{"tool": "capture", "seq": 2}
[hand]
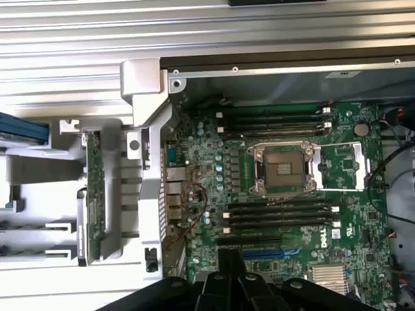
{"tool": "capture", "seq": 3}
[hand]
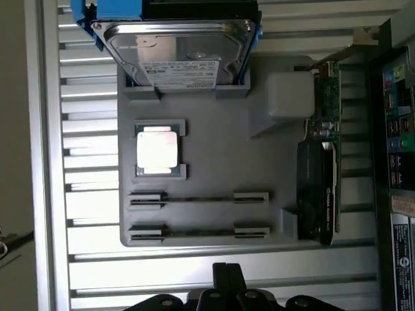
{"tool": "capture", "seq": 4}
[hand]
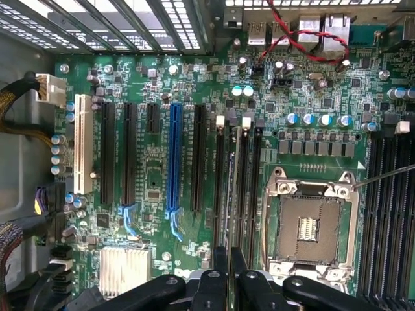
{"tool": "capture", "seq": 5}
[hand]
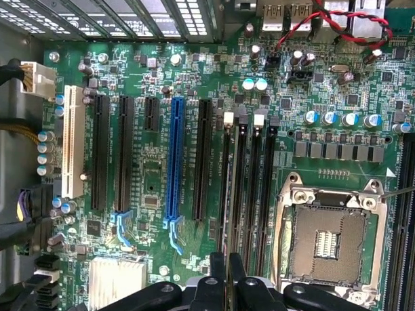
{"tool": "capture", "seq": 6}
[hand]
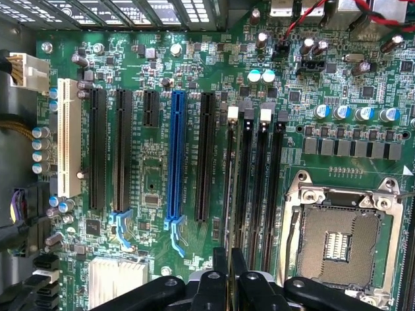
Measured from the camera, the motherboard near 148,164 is 19.5 centimeters away.
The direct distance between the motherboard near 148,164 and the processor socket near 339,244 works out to 14.9 centimeters.
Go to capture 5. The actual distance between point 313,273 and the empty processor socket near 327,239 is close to 2.8 centimeters.
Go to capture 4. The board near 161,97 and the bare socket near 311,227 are 16.9 centimeters apart.
